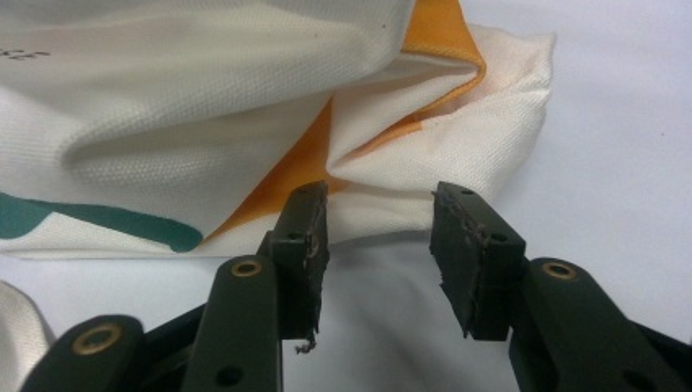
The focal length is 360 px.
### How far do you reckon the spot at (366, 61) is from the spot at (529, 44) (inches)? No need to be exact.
roughly 3 inches

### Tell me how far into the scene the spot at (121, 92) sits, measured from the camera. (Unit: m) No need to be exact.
The spot at (121, 92) sits about 0.07 metres away.

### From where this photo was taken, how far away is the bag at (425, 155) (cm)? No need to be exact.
The bag at (425, 155) sits about 10 centimetres away.

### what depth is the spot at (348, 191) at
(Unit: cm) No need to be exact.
That's 12 centimetres.

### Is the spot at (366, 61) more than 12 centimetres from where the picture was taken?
no

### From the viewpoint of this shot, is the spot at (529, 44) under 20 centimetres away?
yes

